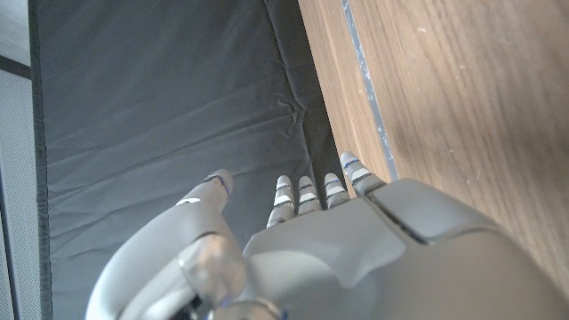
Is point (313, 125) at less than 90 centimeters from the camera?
yes
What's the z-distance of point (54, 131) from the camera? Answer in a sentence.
Its depth is about 58.6 centimeters.
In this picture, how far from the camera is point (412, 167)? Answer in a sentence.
It's roughly 19.6 centimeters from the lens.
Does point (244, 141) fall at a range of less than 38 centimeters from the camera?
no
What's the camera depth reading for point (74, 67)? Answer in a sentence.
Point (74, 67) sits about 60.8 centimeters away.
